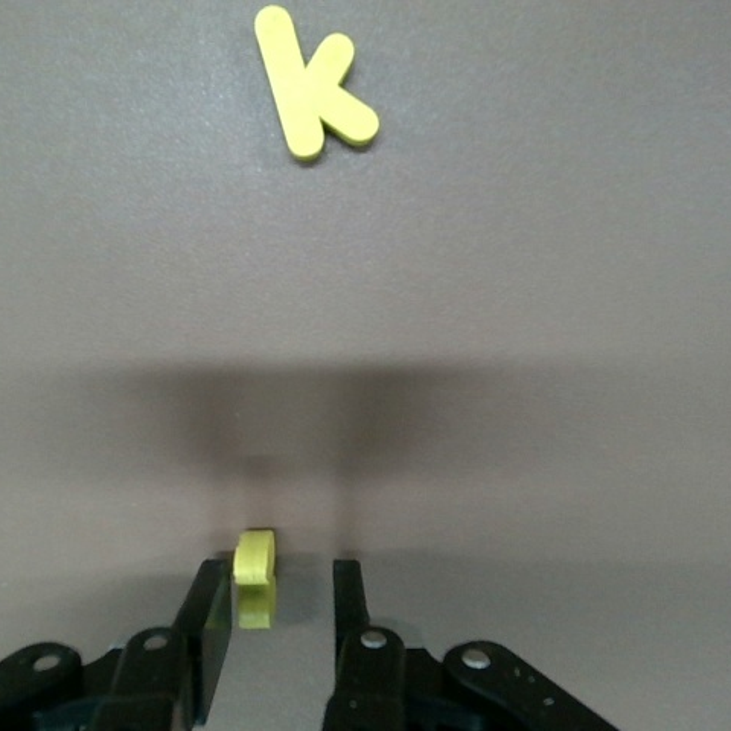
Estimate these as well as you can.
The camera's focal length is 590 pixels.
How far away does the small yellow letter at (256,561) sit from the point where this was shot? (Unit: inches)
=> Around 6 inches.
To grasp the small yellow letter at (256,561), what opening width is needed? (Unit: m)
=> Maybe 0.01 metres.
